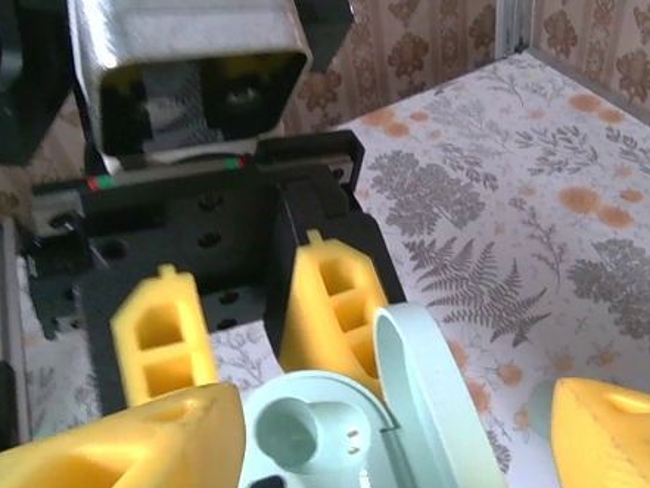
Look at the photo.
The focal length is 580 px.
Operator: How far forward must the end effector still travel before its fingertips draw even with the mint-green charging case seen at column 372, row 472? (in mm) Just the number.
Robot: 17
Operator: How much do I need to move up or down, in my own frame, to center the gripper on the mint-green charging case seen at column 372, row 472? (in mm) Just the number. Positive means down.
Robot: +36
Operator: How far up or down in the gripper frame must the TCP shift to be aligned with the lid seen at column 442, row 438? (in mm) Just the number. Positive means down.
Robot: +7
